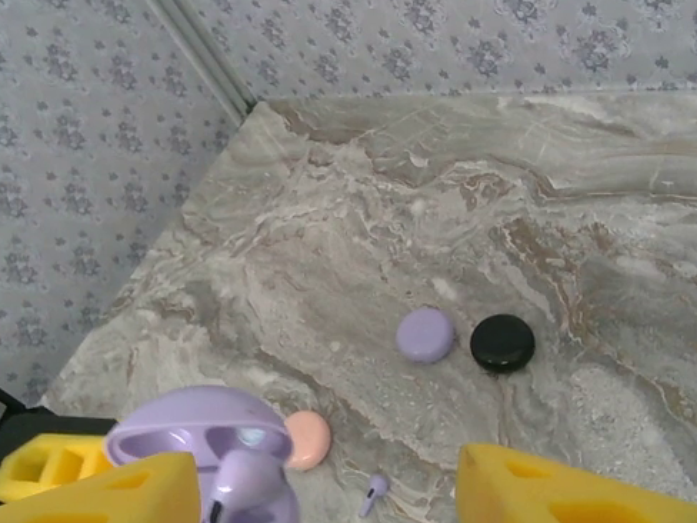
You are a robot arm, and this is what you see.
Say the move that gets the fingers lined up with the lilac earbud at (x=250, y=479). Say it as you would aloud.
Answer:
Left two centimetres and down three centimetres.
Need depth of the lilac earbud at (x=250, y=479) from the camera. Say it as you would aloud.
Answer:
Thirteen centimetres.
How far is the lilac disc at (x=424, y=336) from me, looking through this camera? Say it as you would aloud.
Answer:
Forty-seven centimetres.
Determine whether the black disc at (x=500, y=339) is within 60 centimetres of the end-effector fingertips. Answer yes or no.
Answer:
Yes.
